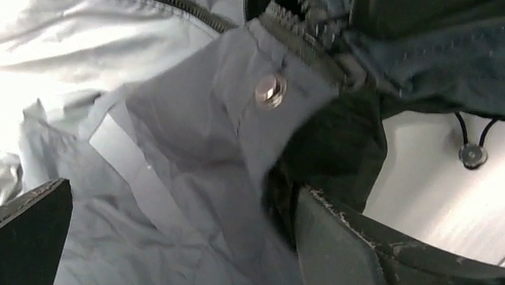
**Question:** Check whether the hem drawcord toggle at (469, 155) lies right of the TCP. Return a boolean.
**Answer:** True

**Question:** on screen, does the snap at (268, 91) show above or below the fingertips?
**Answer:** Above

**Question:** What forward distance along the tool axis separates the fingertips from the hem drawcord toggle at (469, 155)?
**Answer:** 3.3 in

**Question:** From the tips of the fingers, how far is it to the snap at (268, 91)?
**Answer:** 2.1 in

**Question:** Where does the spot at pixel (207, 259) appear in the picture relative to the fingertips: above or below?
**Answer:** Below

